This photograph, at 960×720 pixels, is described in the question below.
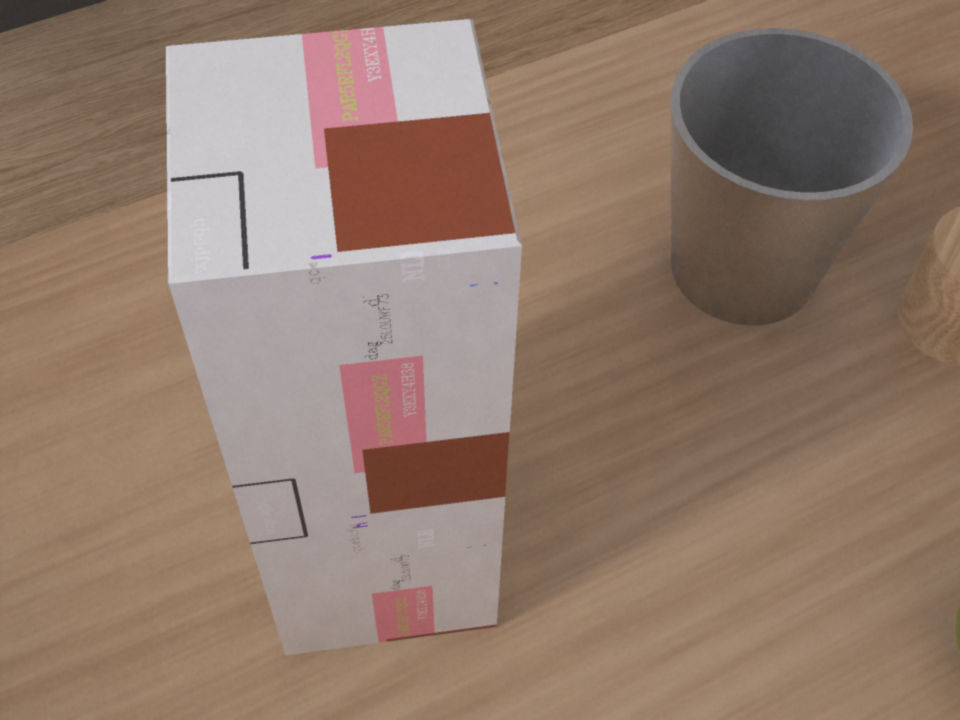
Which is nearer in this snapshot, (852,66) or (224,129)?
(224,129)

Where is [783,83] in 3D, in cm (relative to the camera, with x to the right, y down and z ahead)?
(10.8, -9.9, 44.2)

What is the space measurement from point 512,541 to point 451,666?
0.155ft

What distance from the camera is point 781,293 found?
1.442ft

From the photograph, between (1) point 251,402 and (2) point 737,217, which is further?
(2) point 737,217

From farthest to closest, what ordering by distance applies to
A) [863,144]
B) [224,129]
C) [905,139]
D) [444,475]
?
[863,144]
[905,139]
[444,475]
[224,129]

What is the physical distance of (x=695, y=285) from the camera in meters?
0.454

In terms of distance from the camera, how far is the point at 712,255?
430mm

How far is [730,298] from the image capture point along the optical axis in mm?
446

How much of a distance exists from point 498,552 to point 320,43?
0.497 ft

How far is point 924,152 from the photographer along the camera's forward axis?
0.511 meters

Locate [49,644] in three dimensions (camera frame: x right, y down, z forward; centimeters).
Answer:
(-13.4, 8.9, 38.7)

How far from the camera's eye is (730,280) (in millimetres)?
436

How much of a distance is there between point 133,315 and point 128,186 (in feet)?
4.147

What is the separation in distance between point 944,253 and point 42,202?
1.430 meters

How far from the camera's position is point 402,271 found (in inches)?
9.33

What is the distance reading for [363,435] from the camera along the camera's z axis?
0.284 m

